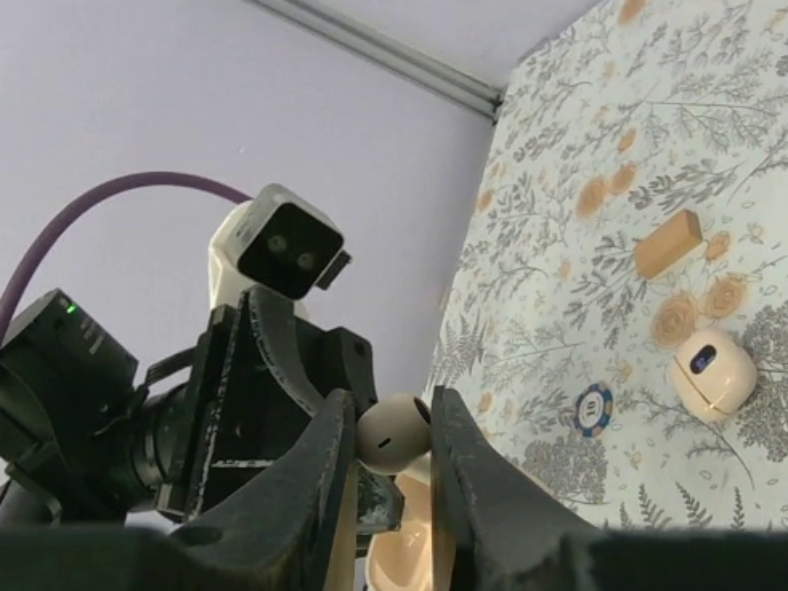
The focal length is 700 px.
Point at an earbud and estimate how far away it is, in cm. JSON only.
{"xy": [394, 424], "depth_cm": 14.5}
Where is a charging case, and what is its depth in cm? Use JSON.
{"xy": [710, 368], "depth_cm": 38.8}
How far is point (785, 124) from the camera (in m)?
0.429
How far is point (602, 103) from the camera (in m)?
0.646
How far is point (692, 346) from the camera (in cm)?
40.4
